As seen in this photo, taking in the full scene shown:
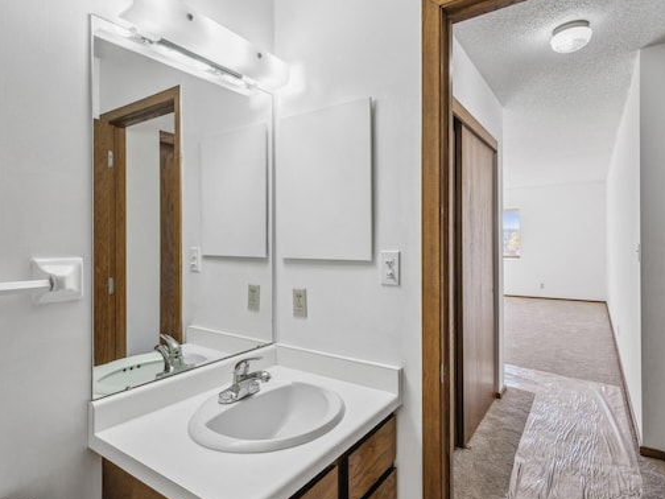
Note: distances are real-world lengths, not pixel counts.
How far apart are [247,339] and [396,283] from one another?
0.62 m

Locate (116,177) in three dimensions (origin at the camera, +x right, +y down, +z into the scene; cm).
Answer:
(-62, -21, 114)

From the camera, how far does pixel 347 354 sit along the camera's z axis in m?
1.40

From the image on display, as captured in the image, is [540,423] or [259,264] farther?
[540,423]

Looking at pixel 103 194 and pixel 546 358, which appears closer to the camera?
pixel 103 194

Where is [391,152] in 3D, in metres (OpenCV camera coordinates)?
(0.19, -0.32, 1.31)

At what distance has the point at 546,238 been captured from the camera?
808 cm

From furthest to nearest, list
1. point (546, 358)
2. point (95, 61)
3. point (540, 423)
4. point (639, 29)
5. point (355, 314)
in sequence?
point (546, 358) → point (540, 423) → point (639, 29) → point (355, 314) → point (95, 61)

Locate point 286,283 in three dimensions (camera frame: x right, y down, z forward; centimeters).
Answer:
(-18, 13, 157)

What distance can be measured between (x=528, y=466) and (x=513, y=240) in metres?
7.08

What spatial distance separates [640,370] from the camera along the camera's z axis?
233 cm

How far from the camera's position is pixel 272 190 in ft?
5.26

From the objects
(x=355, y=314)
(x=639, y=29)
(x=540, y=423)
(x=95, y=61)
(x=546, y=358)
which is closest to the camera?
(x=95, y=61)

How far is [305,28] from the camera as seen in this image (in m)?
1.52

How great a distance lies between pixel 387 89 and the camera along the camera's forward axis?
51.8 inches

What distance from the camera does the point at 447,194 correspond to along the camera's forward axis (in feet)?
4.03

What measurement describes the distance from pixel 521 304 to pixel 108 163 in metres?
8.00

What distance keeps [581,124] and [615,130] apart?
0.46 metres

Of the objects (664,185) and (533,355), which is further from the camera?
(533,355)

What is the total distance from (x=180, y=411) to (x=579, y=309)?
754 cm

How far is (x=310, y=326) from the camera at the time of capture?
150cm

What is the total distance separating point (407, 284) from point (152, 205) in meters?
0.85

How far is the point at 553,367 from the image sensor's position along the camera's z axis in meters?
3.84
